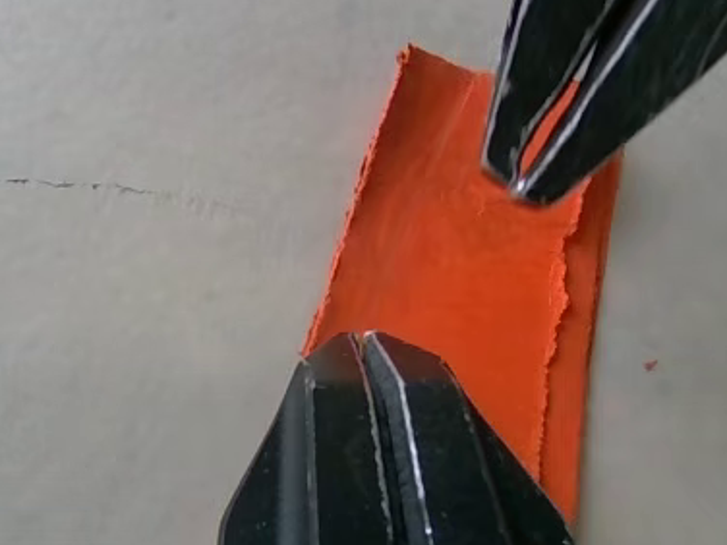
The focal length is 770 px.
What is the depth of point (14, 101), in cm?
12.6
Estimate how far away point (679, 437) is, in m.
0.11
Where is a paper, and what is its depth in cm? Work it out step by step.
Position in the image: (466, 286)
Opposite edges: (343, 236), (594, 315)
Span in the image = √((594 - 343)² + (315 - 236)²) = 263 px
Actual span ≈ 3.9 cm
Distance from the camera = focal length · actual span / span in the image = 770 · 3.9 / 263 = 11.4 cm
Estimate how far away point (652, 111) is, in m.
0.08
